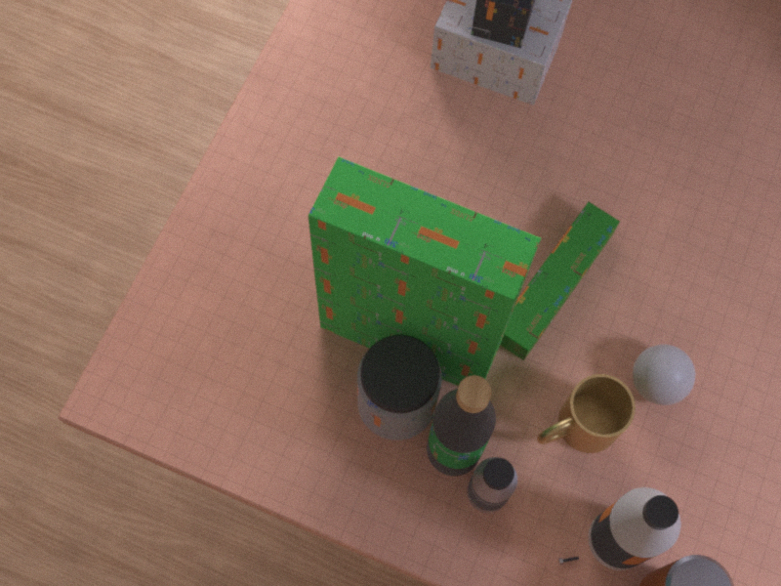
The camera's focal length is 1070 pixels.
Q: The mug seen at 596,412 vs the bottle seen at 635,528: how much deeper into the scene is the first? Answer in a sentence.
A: Along the optical axis, the mug seen at 596,412 is offset behind the bottle seen at 635,528 by 7.3 in.
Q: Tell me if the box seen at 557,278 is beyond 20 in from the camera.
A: yes
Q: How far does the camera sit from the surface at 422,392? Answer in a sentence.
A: The z-distance from the camera to the surface at 422,392 is 42.0 in.
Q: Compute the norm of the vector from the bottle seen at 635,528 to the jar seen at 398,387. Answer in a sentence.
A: Between the bottle seen at 635,528 and the jar seen at 398,387, the distance is 10.3 in.
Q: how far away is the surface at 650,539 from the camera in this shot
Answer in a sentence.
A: From the viewpoint of this photo, the surface at 650,539 is 39.2 in away.
